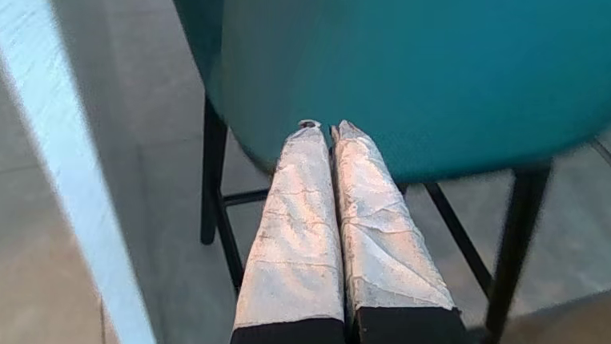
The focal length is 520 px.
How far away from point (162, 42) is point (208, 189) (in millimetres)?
747

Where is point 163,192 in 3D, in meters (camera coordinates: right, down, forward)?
(-0.296, 0.043, 1.068)

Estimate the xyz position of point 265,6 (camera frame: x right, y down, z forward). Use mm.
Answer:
(-22, -91, 285)

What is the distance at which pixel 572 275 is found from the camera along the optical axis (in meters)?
1.013

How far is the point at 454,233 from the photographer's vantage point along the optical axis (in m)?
0.827

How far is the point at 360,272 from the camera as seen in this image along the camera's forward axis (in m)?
0.087

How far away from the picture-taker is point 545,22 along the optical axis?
280 millimetres

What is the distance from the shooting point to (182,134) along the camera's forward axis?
1193 millimetres

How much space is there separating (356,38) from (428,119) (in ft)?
0.304

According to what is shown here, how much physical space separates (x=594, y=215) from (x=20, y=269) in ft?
3.778

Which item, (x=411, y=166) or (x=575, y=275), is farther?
(x=575, y=275)

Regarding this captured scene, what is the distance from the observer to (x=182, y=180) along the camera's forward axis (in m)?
1.093

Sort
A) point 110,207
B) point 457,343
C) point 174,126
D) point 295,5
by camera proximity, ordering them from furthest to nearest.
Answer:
point 174,126, point 110,207, point 295,5, point 457,343

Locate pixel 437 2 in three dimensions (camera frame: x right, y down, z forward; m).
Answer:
(0.062, -0.080, 0.249)

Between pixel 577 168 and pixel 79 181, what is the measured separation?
3.758 ft

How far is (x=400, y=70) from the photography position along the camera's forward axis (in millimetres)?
286

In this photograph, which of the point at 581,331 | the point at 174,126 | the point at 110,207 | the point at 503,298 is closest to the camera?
the point at 110,207

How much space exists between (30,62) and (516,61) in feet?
0.966

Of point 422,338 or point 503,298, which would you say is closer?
point 422,338

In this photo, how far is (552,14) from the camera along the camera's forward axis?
275 mm

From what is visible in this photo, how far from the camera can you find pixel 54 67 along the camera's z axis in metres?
0.325
